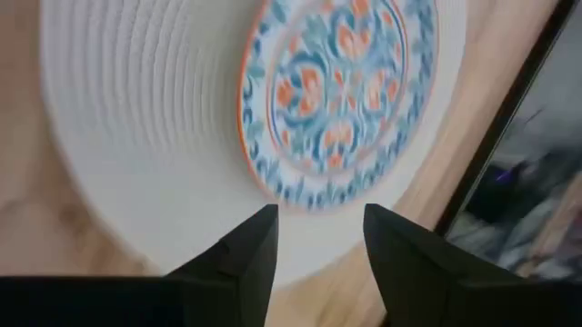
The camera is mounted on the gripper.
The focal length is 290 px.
1. Tell me the horizontal and vertical moves to align the end effector with the plate located at (342, 54). (Unit: cm) A rough figure will do. Say it as you would aloud.
right: three centimetres; up: six centimetres
2. Distance from the jaw tips to the plate located at (342, 54) along the approach axis in cm? A rough figure will do. Say it as you would aloud.
thirteen centimetres
